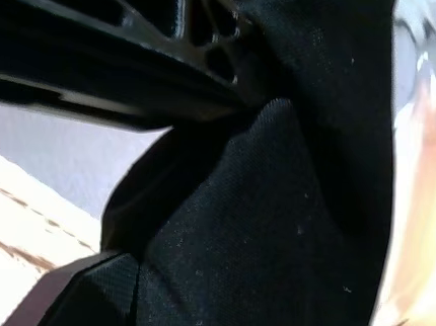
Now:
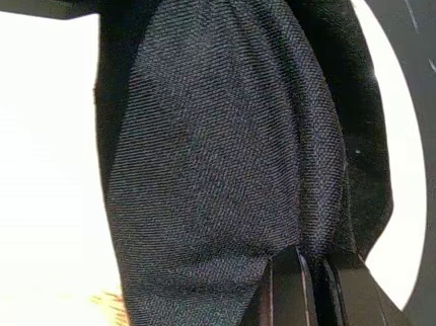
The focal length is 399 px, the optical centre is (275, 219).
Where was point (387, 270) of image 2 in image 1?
out of view
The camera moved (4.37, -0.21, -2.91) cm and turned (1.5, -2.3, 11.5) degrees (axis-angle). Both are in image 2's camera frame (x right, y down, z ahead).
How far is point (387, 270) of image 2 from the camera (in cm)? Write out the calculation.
Match in image 1: out of view, so can't triangulate
Depth by eye: about 23.9 cm
